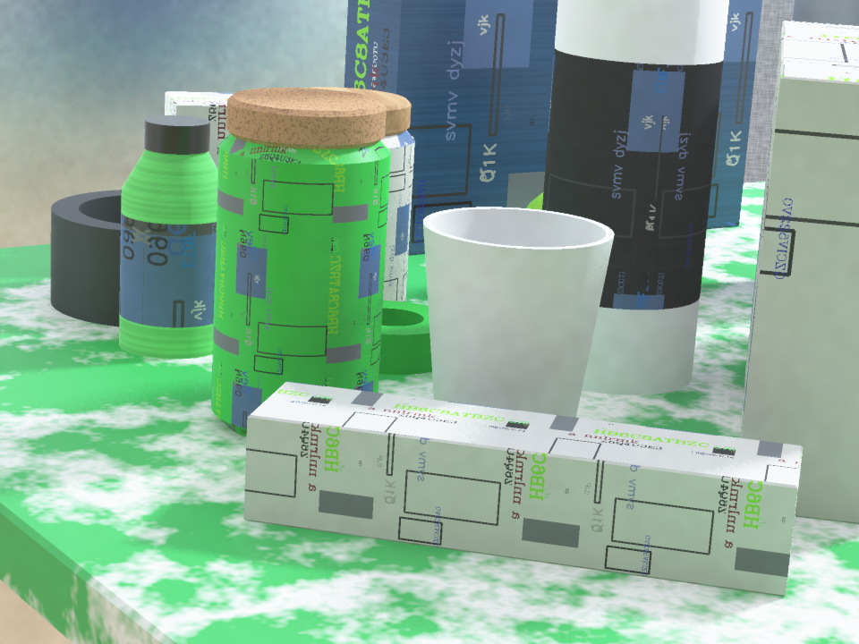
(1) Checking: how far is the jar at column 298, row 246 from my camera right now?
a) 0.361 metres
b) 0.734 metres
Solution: b) 0.734 metres
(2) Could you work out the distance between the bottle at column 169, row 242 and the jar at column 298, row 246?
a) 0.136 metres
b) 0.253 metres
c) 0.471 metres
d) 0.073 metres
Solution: a) 0.136 metres
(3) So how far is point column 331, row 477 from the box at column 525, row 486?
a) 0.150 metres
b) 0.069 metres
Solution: b) 0.069 metres
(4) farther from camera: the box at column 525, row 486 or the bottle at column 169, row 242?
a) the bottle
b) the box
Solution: a) the bottle
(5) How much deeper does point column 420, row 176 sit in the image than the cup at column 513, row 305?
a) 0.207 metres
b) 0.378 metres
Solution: b) 0.378 metres
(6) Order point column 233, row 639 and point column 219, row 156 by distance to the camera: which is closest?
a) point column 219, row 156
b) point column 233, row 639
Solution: b) point column 233, row 639
